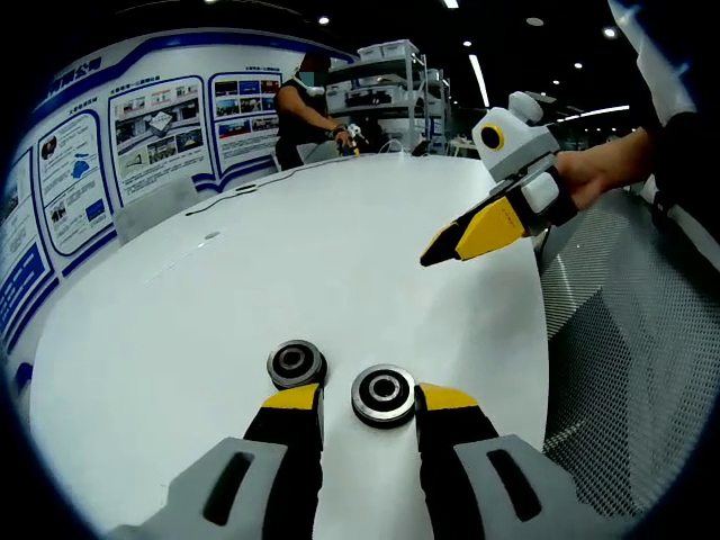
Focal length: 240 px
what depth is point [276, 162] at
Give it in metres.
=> 2.38
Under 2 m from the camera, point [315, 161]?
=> yes
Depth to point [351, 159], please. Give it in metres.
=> 1.36
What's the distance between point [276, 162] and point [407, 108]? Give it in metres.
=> 1.57
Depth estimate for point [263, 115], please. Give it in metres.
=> 1.97
